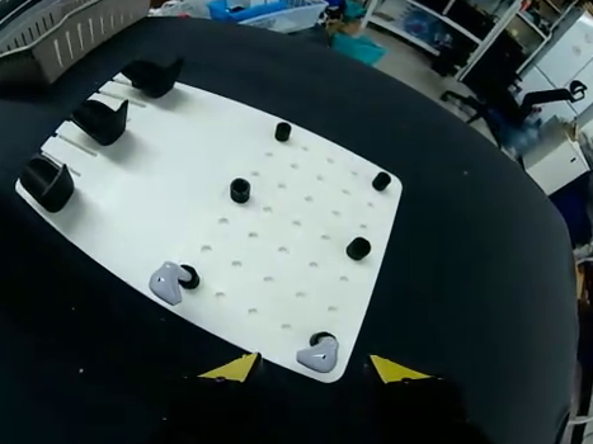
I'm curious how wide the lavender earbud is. A gripper closing on the lavender earbud needs an opening of about 1.8 cm.
